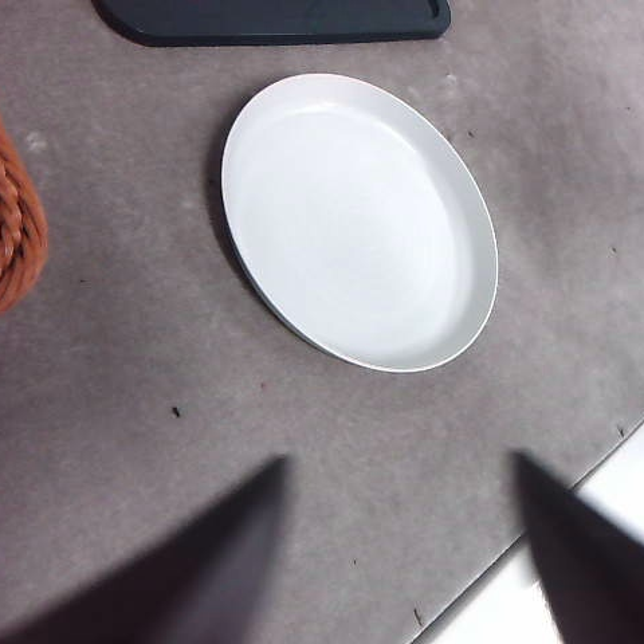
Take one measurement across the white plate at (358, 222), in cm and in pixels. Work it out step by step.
Real size ~ 18.6 cm
Edge pixels: (242, 108), (474, 340)
Size in the image = sqrt((474 - 242)**2 + (340 - 108)**2) = 328 px
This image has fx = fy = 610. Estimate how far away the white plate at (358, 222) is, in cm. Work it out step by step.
Distance from the camera = focal length * real size / size in the image = 610 * 18.6 / 328 = 34.6 cm
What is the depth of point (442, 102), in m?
0.45
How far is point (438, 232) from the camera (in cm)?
40.0
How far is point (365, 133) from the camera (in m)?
0.39
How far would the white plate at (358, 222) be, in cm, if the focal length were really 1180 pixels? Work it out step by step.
Distance from the camera = focal length * real size / size in the image = 1180 * 18.6 / 328 = 66.9 cm
